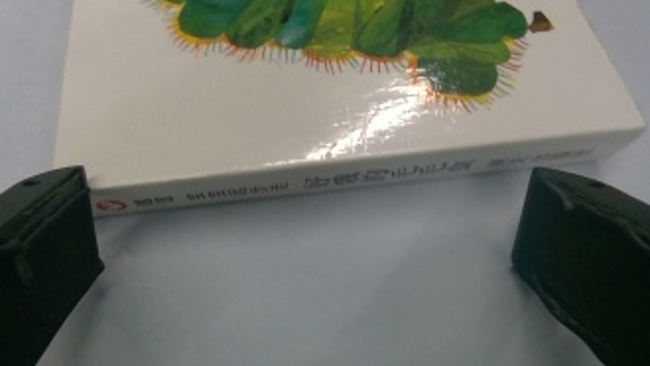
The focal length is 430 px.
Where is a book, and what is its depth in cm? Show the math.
Location: (284, 73)
Endpoints: (64, 82), (621, 82)
Apparent span = 621 - 64 = 557 px
Actual span: about 11.5 cm
Distance from the camera = focal length * actual span / apparent span = 430 * 11.5 / 557 = 8.9 cm
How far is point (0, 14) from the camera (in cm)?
13.2
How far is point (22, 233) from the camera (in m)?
0.063
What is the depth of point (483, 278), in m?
0.095
